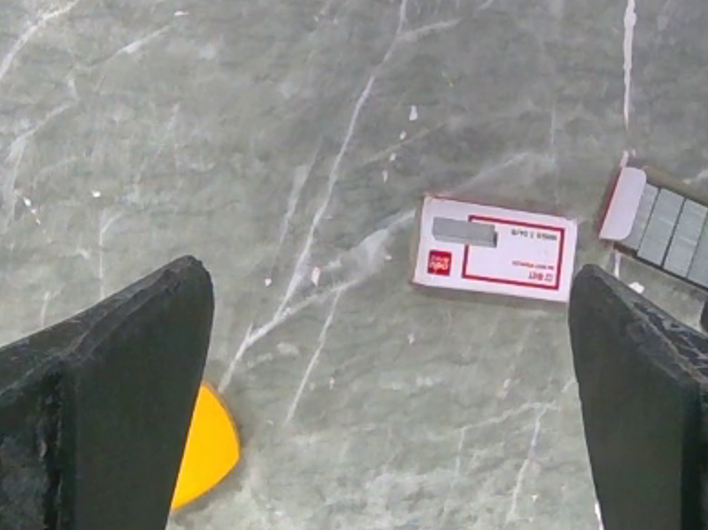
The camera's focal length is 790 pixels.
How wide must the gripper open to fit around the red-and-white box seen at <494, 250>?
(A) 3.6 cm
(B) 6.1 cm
A

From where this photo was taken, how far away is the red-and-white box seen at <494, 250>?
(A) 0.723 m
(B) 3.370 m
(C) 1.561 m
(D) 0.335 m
D

